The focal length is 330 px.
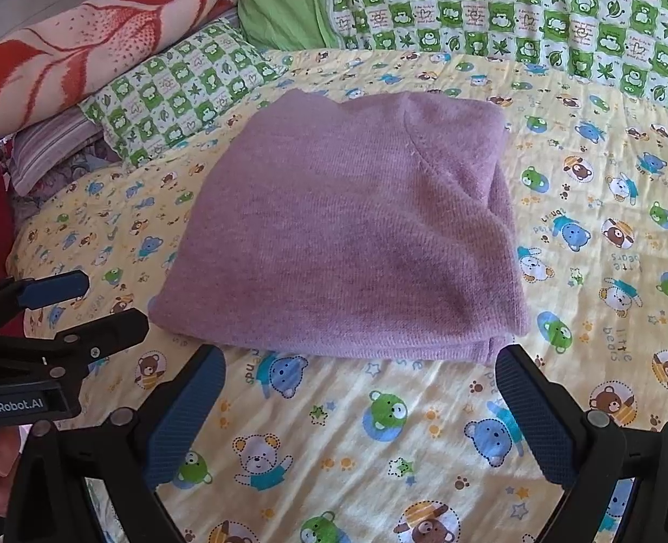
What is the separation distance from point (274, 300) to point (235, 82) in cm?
51.5

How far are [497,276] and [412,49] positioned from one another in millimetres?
490

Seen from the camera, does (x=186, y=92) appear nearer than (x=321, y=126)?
No

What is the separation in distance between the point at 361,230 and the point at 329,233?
2.0 centimetres

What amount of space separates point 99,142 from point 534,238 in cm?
73.9

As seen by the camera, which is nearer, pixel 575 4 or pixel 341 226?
pixel 341 226

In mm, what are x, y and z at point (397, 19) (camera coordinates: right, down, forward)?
(94, -402, 416)

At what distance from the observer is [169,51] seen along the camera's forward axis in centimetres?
48.2

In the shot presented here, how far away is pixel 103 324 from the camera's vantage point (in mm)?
137

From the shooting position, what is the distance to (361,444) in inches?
6.28

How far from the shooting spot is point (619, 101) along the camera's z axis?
25.6cm

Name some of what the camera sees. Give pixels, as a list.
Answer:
- sheet (661,274)

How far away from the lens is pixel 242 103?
1.692 feet

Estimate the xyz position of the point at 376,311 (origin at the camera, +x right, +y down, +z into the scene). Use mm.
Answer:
(20, 20, 160)

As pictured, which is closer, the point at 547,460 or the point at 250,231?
the point at 547,460

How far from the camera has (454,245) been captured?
14.7cm

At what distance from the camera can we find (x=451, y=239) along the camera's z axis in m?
0.154

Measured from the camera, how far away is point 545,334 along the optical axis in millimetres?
176
